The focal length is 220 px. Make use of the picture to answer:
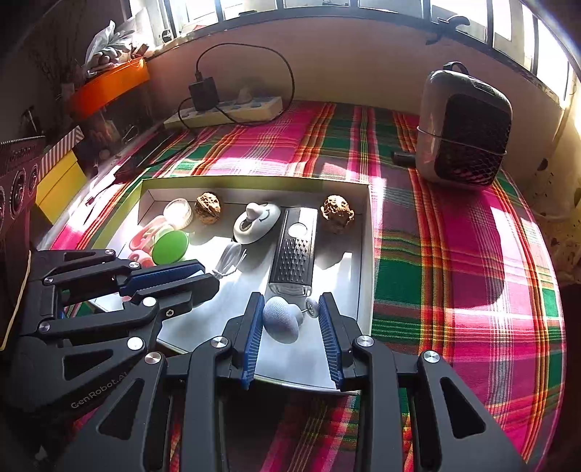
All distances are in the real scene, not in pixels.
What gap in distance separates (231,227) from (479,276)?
0.229 meters

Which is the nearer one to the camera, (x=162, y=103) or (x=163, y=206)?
(x=163, y=206)

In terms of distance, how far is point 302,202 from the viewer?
190 mm

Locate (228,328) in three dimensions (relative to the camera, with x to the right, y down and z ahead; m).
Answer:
(-0.027, 0.038, 0.092)

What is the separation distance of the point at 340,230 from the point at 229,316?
102mm

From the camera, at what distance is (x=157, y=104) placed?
456 millimetres

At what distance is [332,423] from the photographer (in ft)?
0.323

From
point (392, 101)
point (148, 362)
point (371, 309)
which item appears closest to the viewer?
point (148, 362)

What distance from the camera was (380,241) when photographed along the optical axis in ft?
0.573

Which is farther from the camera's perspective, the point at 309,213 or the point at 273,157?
the point at 273,157

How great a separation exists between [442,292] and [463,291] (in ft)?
0.073

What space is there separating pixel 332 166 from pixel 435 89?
0.145m

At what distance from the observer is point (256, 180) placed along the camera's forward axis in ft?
0.611

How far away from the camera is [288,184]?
0.596ft

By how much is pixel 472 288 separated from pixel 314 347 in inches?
5.46

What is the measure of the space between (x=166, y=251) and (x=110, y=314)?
0.078m

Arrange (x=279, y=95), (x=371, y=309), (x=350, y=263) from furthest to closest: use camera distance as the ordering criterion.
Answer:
(x=279, y=95) → (x=350, y=263) → (x=371, y=309)

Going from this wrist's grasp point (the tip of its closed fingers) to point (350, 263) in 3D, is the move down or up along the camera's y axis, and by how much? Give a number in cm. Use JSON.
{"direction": "up", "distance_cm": 2.2}

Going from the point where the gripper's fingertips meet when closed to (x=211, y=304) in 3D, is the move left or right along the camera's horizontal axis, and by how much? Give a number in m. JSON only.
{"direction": "left", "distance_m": 0.058}

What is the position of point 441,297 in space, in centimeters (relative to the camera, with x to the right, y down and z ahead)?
(11.5, 4.1, 13.7)

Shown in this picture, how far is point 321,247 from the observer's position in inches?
6.82

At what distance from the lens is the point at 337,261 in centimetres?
16.5

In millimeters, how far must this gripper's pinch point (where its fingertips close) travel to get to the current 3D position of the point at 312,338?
28

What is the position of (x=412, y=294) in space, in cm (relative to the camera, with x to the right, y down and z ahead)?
(9.1, 3.7, 14.3)

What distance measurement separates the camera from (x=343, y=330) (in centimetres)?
8.6

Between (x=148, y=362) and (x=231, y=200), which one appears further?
(x=231, y=200)

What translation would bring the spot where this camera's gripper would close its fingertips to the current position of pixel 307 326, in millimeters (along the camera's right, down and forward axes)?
(11, 17, 9)
